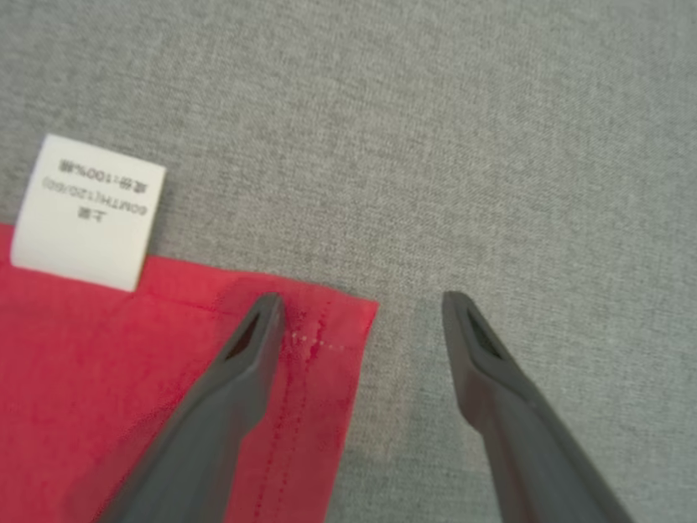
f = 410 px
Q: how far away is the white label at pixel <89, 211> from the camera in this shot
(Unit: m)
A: 0.093 m
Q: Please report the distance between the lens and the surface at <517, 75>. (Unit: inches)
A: 5.6 in
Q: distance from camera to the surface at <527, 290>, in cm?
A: 13.3 cm
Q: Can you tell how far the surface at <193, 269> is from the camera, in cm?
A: 10.6 cm
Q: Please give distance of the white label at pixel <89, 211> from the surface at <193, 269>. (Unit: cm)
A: 2.7 cm
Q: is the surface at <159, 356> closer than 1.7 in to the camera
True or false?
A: false
